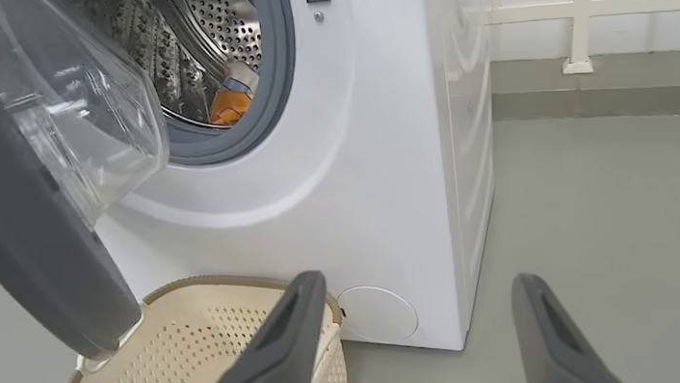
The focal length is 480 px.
1. From where the camera sits, does the point at <474, 267> lie nearer than the point at <217, 55>? Format: JSON
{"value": true}
2. does the camera sit more than 0.36 metres from the point at <678, 263>
Format: JSON
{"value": true}
3. Camera distance of the point at <481, 245> in m? Format: JSON
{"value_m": 0.662}
4. Please report the distance between the lens and the point at <346, 377>. Report lengths in m. Format: JSON
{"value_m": 0.537}
5. Estimate how far from the lens the point at <210, 245> is. Report lengths in m. Format: JSON
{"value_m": 0.598}
6. Find the depth of the point at <257, 204>. Report lengths in m. Format: JSON
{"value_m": 0.550}
